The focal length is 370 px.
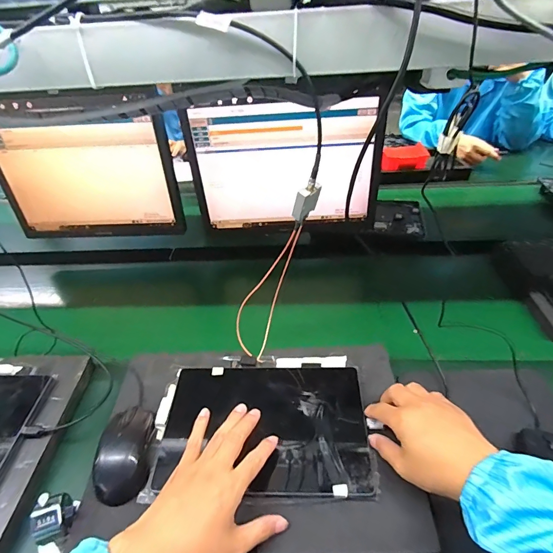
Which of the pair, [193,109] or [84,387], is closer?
[84,387]

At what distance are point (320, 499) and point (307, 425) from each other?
8.3cm

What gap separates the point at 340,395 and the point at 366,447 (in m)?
0.073

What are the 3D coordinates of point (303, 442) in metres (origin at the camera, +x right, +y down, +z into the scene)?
(0.033, 0.201, 0.452)

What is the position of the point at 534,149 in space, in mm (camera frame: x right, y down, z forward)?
(900, -444, 1301)

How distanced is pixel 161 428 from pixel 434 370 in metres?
0.388

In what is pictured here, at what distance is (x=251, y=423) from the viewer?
43.5cm

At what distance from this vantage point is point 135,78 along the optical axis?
361mm

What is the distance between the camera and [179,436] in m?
0.467

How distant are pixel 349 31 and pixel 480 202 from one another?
92.4cm

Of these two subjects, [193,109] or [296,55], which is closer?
[296,55]

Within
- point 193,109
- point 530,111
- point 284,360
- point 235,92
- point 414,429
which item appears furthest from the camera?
point 530,111

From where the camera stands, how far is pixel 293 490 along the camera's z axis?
0.418 metres

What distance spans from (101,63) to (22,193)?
0.558 meters

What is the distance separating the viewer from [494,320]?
2.095 ft

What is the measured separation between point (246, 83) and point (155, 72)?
3.88 inches

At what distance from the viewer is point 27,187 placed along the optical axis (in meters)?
0.774

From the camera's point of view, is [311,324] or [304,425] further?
[311,324]

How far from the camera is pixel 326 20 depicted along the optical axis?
1.052 feet

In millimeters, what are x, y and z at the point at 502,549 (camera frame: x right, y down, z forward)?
(178, 215, 295)

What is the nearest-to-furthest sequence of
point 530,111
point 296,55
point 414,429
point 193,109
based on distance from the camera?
point 296,55 < point 414,429 < point 193,109 < point 530,111

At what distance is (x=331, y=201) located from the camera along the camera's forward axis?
777 mm

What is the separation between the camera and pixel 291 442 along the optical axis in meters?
0.453
